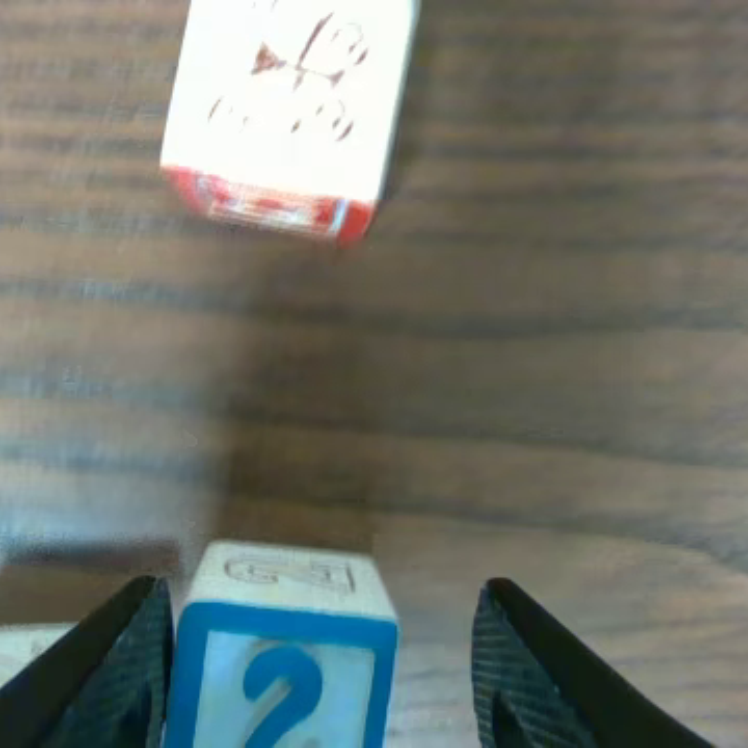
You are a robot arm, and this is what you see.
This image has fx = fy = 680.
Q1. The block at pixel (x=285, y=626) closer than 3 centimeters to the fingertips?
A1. Yes.

